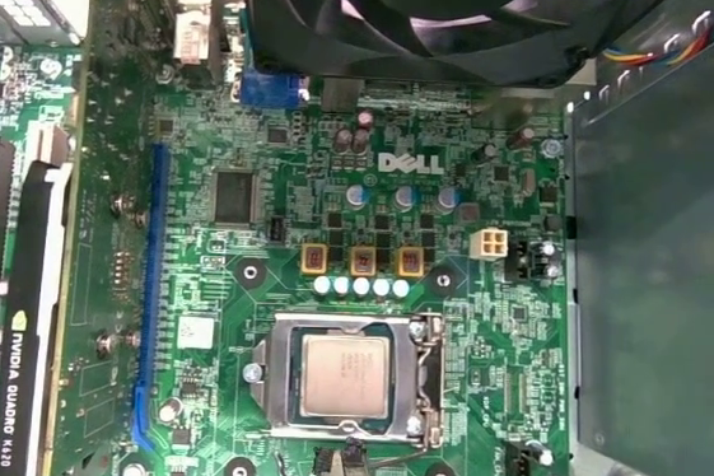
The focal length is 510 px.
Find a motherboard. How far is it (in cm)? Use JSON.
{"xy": [301, 273], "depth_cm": 19.4}
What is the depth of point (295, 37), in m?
0.137
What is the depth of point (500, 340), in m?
0.195
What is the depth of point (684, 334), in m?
0.149
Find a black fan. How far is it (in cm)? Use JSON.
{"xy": [374, 33], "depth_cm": 14.3}
